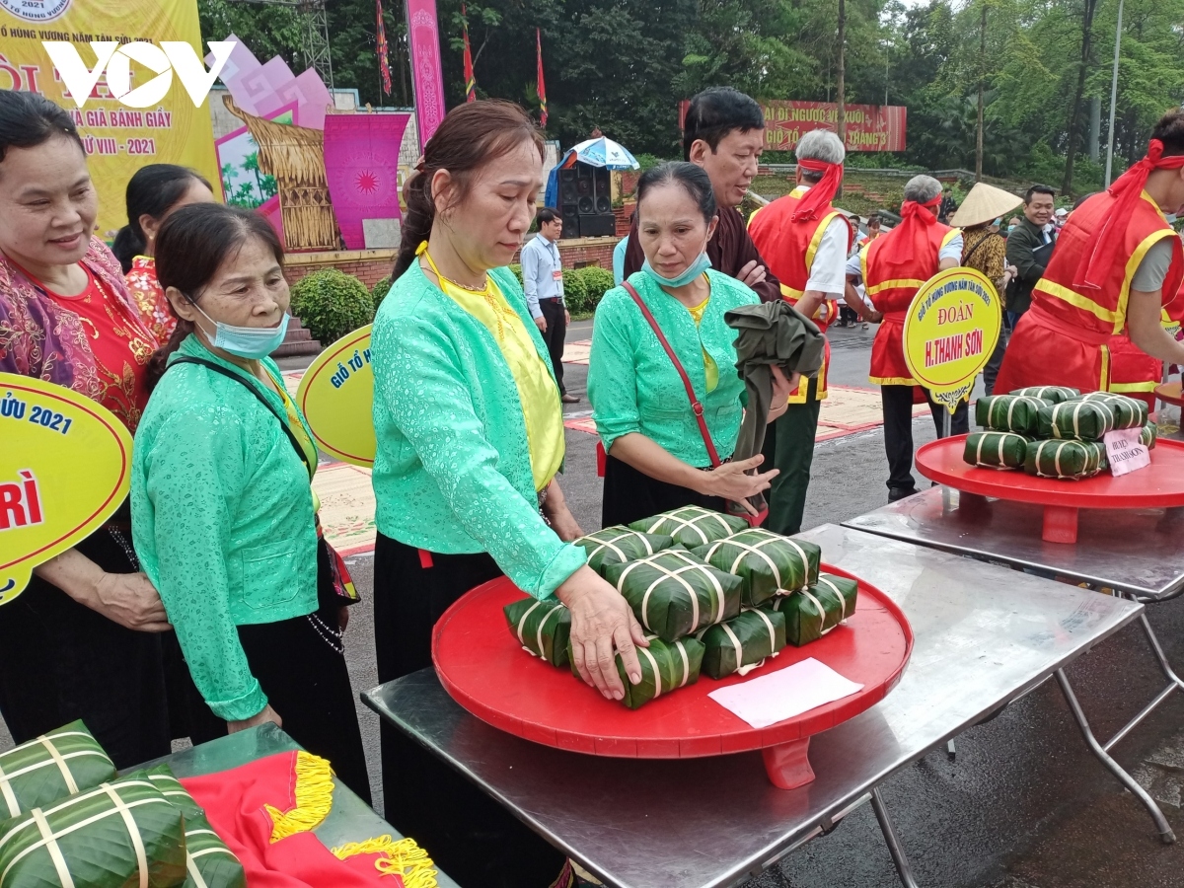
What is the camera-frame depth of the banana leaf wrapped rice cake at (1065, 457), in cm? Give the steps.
Opposite edges: (1025, 457), (1108, 461)
True span across the line of sight ≈ 21.8 cm
Span in pixels = √((1108 - 1025)² + (461 - 457)²) = 83 px
Focal length ≈ 890 px
Distance = focal length × true span / span in pixels = 890 × 21.8 / 83 = 233.8 cm
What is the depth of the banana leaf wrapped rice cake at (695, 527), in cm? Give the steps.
Opposite edges: (628, 525), (748, 525)
True span across the line of sight ≈ 22.9 cm
Span in pixels = 748 - 628 = 120 px
Distance = focal length × true span / span in pixels = 890 × 22.9 / 120 = 169.8 cm
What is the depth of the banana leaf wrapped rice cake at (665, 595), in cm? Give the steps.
Opposite edges: (606, 579), (742, 579)
True span across the line of sight ≈ 20.9 cm
Span in pixels = 742 - 606 = 136 px
Distance = focal length × true span / span in pixels = 890 × 20.9 / 136 = 136.8 cm
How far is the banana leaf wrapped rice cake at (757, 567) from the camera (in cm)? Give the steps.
Opposite edges: (691, 549), (819, 570)
True span across the line of sight ≈ 21.8 cm
Span in pixels = √((819 - 691)² + (570 - 549)²) = 130 px
Distance = focal length × true span / span in pixels = 890 × 21.8 / 130 = 149.2 cm
